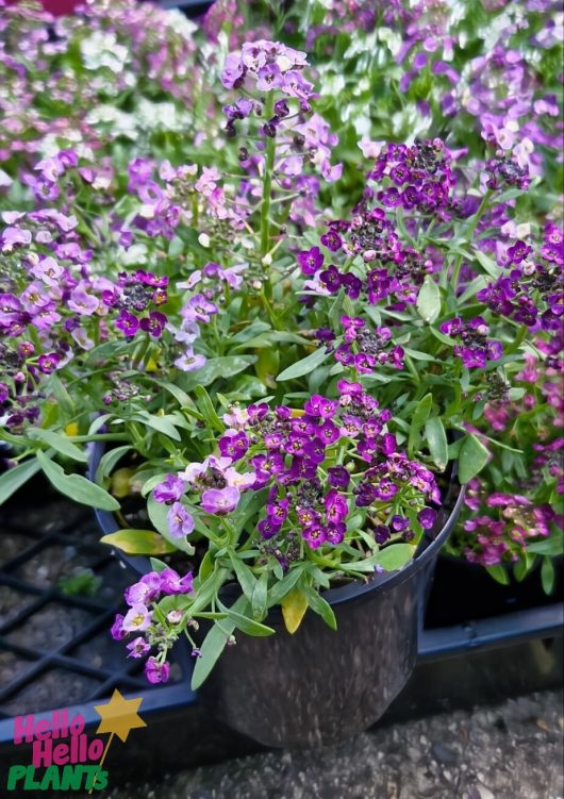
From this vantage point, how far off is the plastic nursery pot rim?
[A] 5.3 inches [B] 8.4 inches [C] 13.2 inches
[C]
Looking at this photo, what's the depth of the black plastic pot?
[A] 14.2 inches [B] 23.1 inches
[A]
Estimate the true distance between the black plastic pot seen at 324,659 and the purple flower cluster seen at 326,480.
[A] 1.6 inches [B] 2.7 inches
[B]
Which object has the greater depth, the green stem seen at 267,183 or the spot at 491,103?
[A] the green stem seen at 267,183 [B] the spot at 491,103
[B]
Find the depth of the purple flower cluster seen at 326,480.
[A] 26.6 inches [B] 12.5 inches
[B]
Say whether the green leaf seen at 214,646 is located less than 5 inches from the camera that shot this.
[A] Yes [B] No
[B]
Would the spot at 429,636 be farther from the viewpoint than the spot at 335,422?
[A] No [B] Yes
[B]
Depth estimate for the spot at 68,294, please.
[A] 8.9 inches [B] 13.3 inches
[B]
